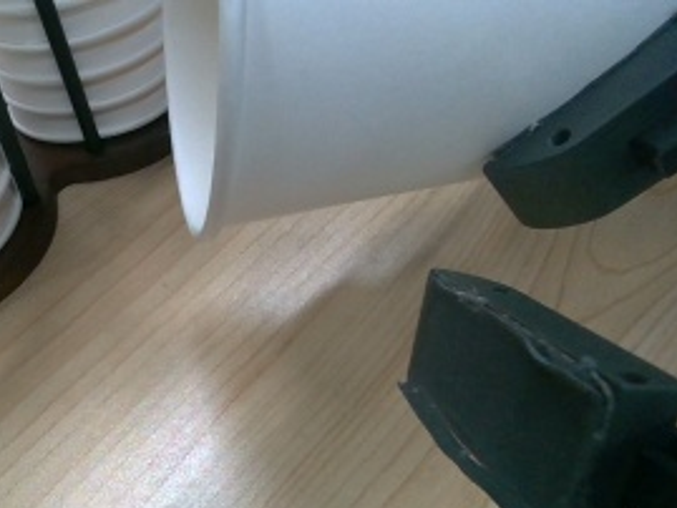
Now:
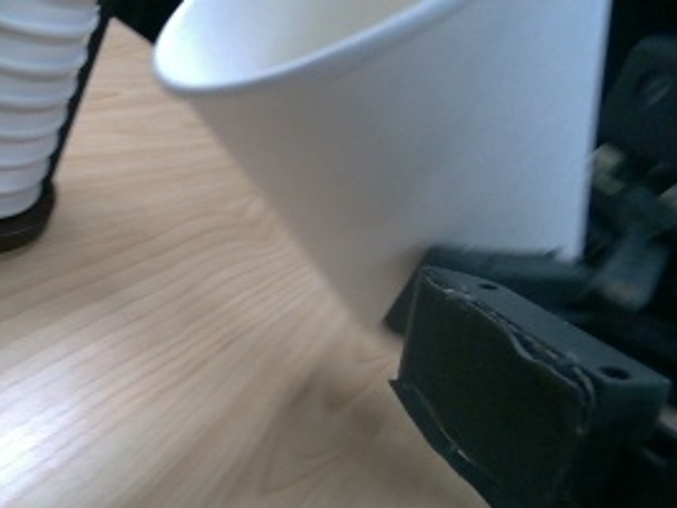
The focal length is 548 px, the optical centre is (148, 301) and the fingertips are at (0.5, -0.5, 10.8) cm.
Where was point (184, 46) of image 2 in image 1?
out of view
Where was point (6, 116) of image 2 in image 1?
[107, 10]
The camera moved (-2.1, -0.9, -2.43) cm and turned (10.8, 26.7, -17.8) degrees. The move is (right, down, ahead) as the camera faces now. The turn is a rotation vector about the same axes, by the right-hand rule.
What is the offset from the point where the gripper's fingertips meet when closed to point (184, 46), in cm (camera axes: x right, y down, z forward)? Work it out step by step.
In image 1: out of view, so can't triangulate
Depth ≈ 13.0 cm
Right of the camera = (x - centre x) · depth / focal length = (184 - 148) · 13.0 / 548 = 0.9 cm
Down from the camera = (y - centre y) · depth / focal length = (46 - 301) · 13.0 / 548 = -6.0 cm
From the fingertips = (right, down, depth) - fingertips = (0.9, -6.0, 13.0) - (0.5, -0.5, 10.8) = (0.4, -5.5, 2.2) cm
Is that point where the fingertips would close? no
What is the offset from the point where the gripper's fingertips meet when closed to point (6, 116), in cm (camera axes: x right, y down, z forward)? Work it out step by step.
In image 1: (107, 10)
Lens distortion: small
Without the rotation = (107, 10) rotated by (-10.8, -26.7, 17.8) degrees = (-75, 69)
Disparity in x = -75 - 6 = -81 px
Pixels from centre = -75 - 148 = -223 px
Depth = (focal length · move right - pixels from centre · move ahead) / disparity = (548 · (-2.1) - (-223) · (-2.43)) / (-81) = (-1150.8 - 541.89) / (-81) = -1692.69 / (-81) = 20.9 cm
Right of the camera = (x - centre x) · depth / focal length = (6 - 148) · 20.9 / 548 = -5.4 cm
Down from the camera = (y - centre y) · depth / focal length = (116 - 301) · 20.9 / 548 = -7.1 cm
From the fingertips = (right, down, depth) - fingertips = (-5.4, -7.1, 20.9) - (0.5, -0.5, 10.8) = (-5.9, -6.6, 10.1) cm
Is that point where the fingertips would close? no
